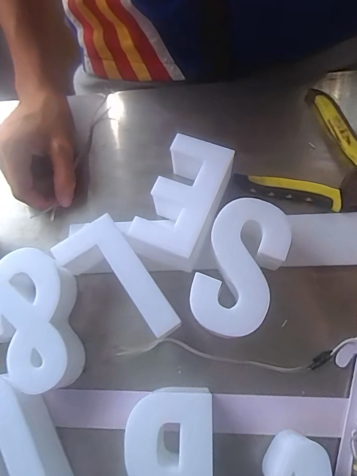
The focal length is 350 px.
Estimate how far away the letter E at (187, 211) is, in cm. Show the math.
Opposite edges: (204, 141), (156, 262)
Actual span ≈ 11.7 cm
Span in the image = sqrt((204 - 156)^2 + (262 - 141)^2) = 130 px
Distance from the camera = focal length * actual span / span in the image = 350 * 11.7 / 130 = 31.5 cm
